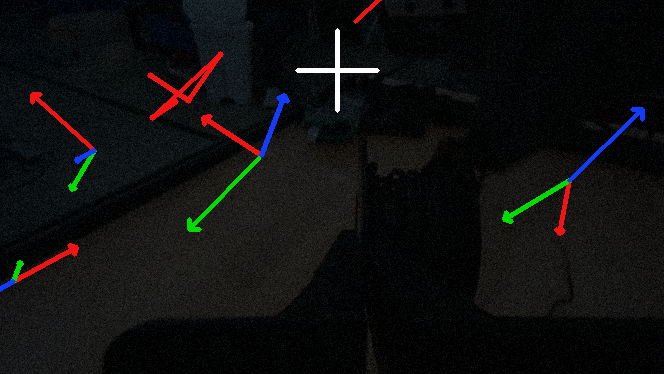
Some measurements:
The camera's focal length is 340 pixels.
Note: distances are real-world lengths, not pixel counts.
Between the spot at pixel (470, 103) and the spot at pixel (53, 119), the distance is 2904 millimeters.
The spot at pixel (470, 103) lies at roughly 586 millimeters from the camera.
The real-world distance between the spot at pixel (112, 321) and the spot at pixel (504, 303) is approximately 291 millimeters.
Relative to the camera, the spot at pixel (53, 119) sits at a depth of 2384 millimeters.
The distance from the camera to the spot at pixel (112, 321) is 233 millimeters.
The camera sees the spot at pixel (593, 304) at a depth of 264 millimeters.
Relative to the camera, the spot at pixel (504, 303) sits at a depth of 262 millimeters.
